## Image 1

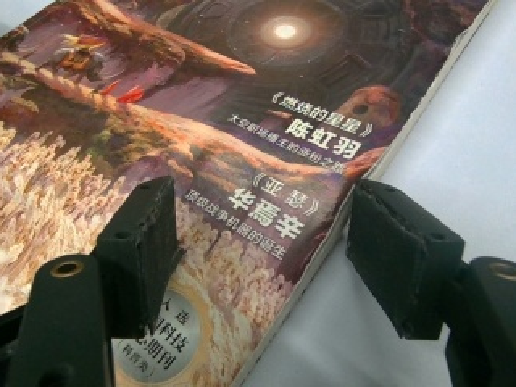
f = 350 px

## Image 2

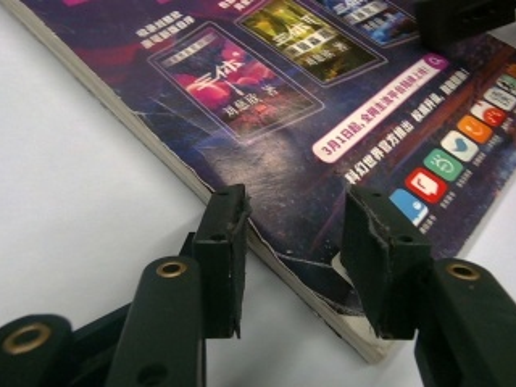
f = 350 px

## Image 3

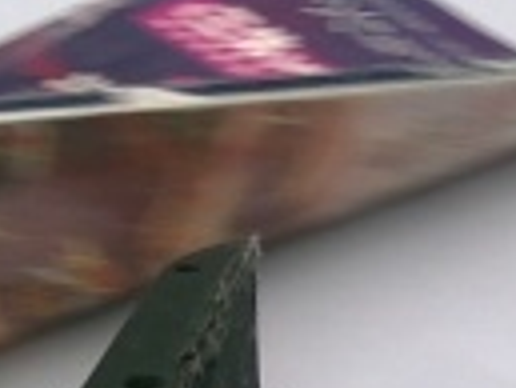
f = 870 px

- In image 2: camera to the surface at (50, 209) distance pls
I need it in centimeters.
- 13.3 cm
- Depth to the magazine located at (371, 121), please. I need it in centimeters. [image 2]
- 16.3 cm
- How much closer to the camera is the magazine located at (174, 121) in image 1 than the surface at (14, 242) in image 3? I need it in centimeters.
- 6.5 cm
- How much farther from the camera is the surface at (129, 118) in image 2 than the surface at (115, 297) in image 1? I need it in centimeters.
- 8.6 cm
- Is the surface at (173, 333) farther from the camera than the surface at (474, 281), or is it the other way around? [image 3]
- the surface at (474, 281)
